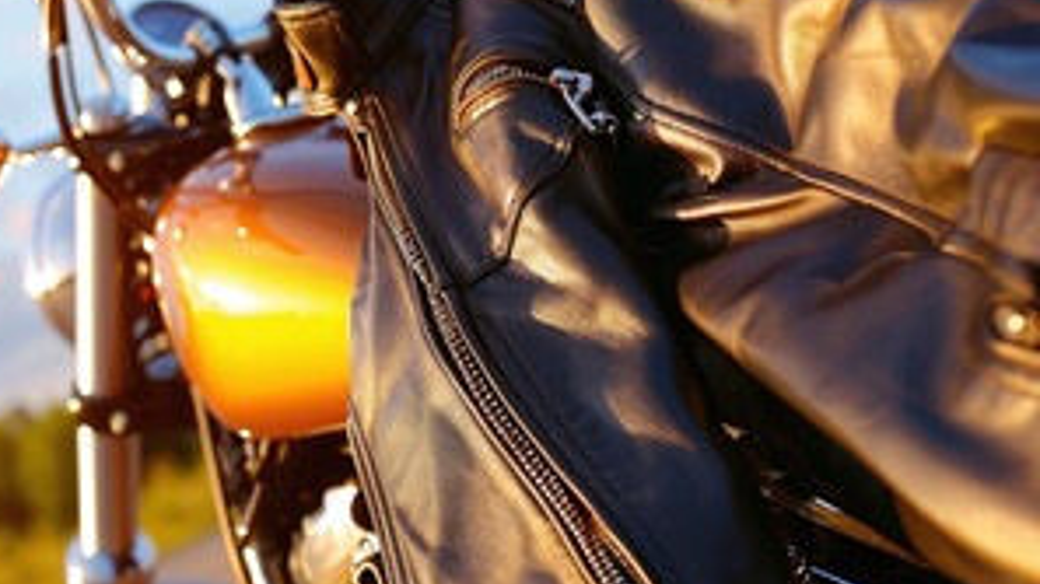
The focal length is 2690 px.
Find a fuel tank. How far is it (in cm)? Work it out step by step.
Pixel: (264, 278)
Edge pixels: (257, 435), (271, 127)
Apparent span = √((271 - 257)² + (435 - 127)²) = 308 px
Real span ≈ 25.0 cm
Distance = focal length · real span / apparent span = 2690 · 25.0 / 308 = 218.3 cm
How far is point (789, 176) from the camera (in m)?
1.66
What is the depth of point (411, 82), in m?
1.91
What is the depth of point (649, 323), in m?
1.72
